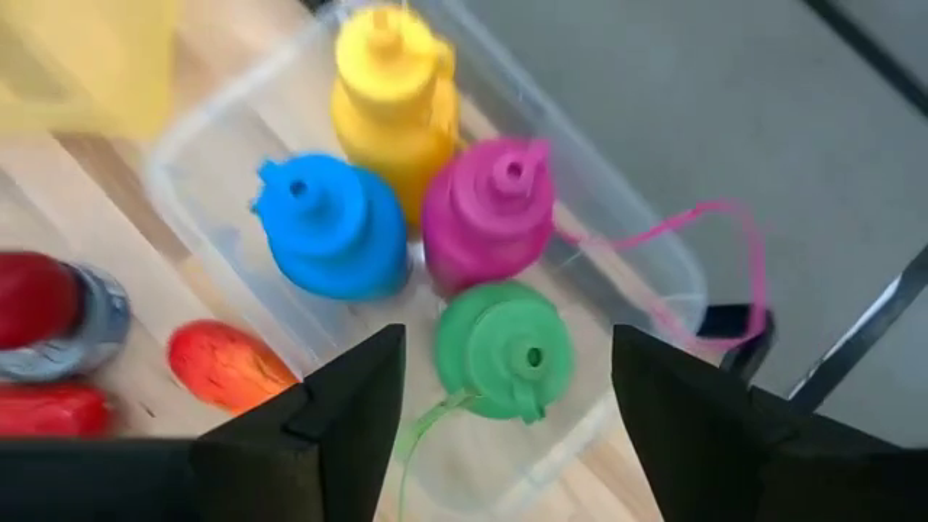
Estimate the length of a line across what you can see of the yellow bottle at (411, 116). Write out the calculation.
Real span ≈ 6.9 cm
Edges: (332, 116), (457, 116)
Apparent span = 457 − 332 = 125 px
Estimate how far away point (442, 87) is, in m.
0.258
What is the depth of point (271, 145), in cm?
39.4
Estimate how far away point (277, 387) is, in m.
0.318
